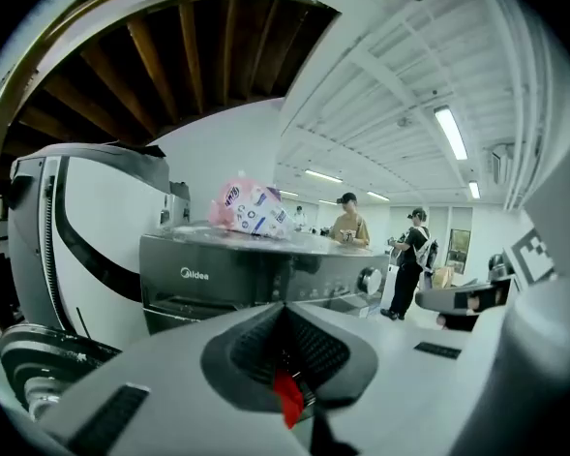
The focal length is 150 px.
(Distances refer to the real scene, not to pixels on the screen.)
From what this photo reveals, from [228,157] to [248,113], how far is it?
59.3cm

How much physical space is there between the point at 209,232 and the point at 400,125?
7.082 ft

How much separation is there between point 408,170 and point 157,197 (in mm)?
4247

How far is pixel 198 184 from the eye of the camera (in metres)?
1.38

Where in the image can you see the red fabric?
(289, 399)

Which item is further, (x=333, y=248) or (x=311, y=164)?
(x=311, y=164)

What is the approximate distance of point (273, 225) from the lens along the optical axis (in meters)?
0.41

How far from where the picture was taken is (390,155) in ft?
7.93

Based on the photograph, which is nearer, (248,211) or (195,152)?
(248,211)

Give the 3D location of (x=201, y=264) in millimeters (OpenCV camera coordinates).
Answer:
(-129, 57, 203)

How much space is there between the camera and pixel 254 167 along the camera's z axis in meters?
1.61

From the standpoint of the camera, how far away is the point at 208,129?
51.20 inches

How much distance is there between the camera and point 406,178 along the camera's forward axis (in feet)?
10.13

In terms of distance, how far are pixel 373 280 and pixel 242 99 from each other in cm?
203.4

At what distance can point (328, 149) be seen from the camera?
2780mm

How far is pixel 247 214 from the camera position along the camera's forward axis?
1.314 ft

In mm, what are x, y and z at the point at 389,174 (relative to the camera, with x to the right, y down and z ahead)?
(2642, -1352, 3138)

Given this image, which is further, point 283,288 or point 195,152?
point 195,152
